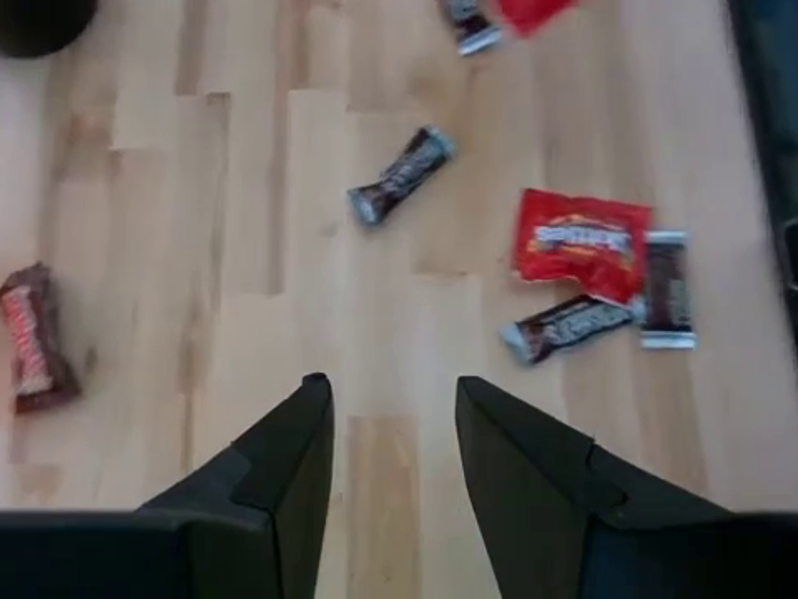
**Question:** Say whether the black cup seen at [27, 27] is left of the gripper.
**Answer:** Yes.

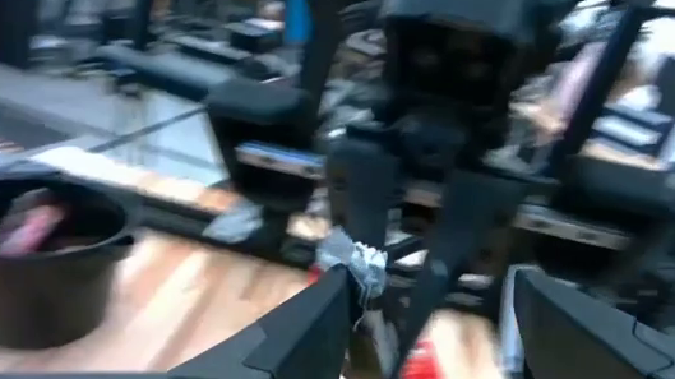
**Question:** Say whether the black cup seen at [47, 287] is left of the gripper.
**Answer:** Yes.

